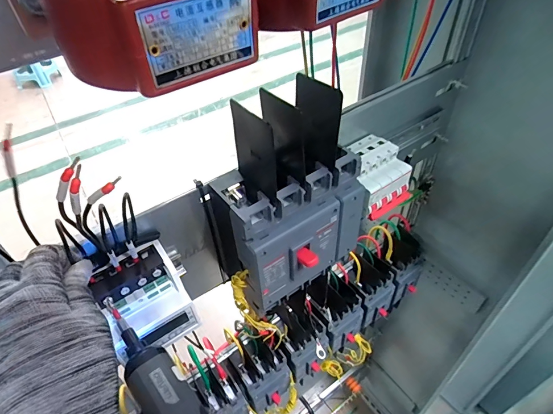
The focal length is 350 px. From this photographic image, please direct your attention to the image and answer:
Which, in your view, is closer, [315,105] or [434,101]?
[315,105]

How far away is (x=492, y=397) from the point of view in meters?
1.270

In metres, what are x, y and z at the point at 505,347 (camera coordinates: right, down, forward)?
(0.712, 0.440, 1.147)

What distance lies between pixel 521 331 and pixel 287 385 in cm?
85.4

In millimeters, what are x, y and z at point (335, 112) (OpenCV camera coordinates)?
(50, -82, 304)

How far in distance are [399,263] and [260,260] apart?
1.417 feet

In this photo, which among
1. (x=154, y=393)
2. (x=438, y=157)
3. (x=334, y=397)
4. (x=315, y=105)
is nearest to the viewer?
(x=154, y=393)

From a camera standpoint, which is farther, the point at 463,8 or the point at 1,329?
the point at 463,8

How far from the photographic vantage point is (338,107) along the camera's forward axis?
0.975ft

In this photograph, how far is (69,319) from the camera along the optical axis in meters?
0.217

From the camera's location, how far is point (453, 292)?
754mm

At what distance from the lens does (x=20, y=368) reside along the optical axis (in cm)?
19.6

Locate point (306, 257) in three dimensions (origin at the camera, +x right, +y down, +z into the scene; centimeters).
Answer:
(3.0, 5.0, 35.0)

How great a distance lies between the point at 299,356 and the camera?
1.891ft

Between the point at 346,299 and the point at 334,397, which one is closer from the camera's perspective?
the point at 346,299

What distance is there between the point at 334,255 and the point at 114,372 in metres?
0.258

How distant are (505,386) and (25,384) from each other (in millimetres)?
1461

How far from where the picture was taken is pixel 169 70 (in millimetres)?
135

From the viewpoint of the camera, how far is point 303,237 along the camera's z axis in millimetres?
345

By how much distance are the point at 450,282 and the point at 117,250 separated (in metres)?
0.677

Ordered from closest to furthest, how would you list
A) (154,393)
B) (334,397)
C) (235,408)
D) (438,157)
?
(154,393), (235,408), (438,157), (334,397)

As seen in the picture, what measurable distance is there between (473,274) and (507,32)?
0.441m

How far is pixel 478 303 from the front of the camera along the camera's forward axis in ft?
2.371
